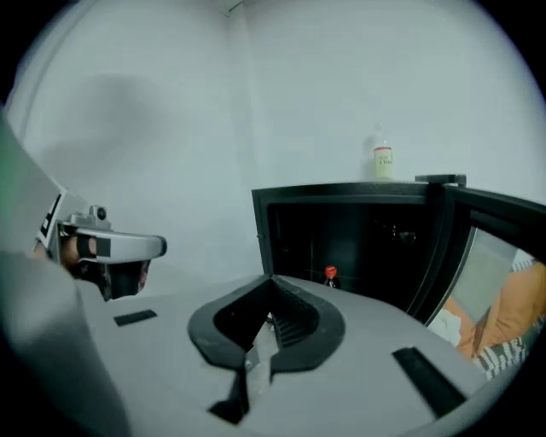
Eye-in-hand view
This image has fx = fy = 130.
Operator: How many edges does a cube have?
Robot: Twelve edges
Operator: Kindly provide the distance between the drink bottle @ x=330, y=276 and the spot at x=173, y=291. [mm] Leave out the unit.
Robot: 590
Operator: So how far away from us is the spot at x=185, y=107 in this picture? [mm] Leave out the unit.
Robot: 405
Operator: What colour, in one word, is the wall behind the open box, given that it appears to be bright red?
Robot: White
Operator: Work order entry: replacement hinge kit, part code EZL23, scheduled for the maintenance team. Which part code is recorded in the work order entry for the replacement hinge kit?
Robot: The part code recorded for the replacement hinge kit is EZL23.
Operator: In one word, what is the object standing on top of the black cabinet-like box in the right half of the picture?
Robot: Bottle
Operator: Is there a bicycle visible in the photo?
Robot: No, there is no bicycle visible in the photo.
Operator: The drink bottle @ x=330, y=276 and the spot at x=215, y=142: which is further from the camera?
Robot: spot at x=215, y=142
